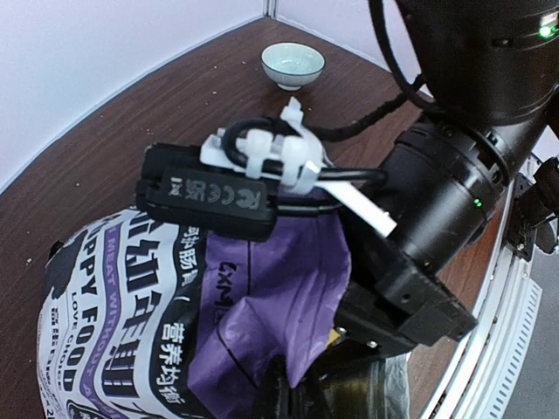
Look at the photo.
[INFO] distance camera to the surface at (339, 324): 11.0 cm
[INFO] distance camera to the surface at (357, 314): 10.6 cm
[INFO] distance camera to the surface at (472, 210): 10.3 cm
